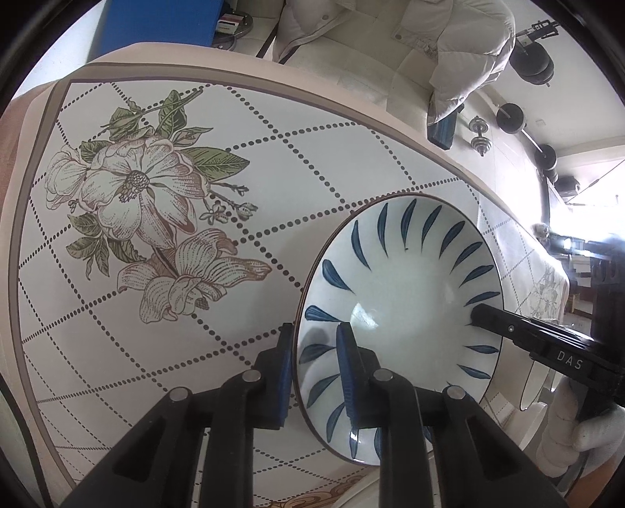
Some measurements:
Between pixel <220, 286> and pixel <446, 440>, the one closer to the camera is pixel <446, 440>.
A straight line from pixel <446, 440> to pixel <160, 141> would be 7.7 inches long.
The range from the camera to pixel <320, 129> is 5.6 inches.
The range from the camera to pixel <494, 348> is 5.5 inches.
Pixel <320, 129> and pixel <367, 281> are 4.0 inches apart.
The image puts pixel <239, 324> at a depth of 5.1 inches.
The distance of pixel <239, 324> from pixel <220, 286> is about 1.0 inches.
